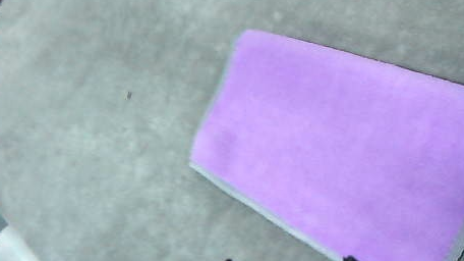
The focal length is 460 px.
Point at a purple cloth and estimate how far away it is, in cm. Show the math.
Location: (377, 160)
Edge pixels: (302, 238), (399, 67)
Apparent size = √((399 - 302)² + (238 - 67)²) = 197 px
Actual size ≈ 12.7 cm
Depth = focal length × actual size / apparent size = 460 × 12.7 / 197 = 29.7 cm
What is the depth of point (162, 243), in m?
0.376
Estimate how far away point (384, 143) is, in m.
0.289
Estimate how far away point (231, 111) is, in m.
0.366
